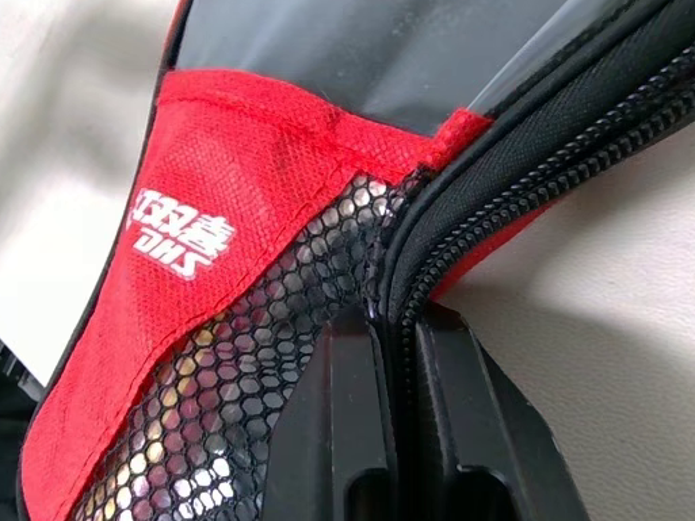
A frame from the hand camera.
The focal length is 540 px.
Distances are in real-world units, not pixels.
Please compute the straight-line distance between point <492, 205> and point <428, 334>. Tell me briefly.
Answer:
Straight-line distance, point <492, 205> to point <428, 334>: 0.021 m.
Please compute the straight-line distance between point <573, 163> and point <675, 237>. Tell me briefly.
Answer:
Straight-line distance, point <573, 163> to point <675, 237>: 0.029 m.
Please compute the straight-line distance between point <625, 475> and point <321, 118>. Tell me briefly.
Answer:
Straight-line distance, point <625, 475> to point <321, 118>: 0.084 m.
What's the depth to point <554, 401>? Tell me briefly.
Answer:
The camera's distance to point <554, 401> comes out to 0.091 m.
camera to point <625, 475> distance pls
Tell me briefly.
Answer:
The scene depth at point <625, 475> is 0.083 m.
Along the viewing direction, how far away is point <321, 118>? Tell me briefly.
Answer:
Point <321, 118> sits 0.110 m from the camera.
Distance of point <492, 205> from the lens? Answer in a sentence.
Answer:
In this image, the depth of point <492, 205> is roughly 0.079 m.
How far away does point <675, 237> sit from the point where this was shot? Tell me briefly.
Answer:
Looking through the camera, point <675, 237> is about 0.089 m away.
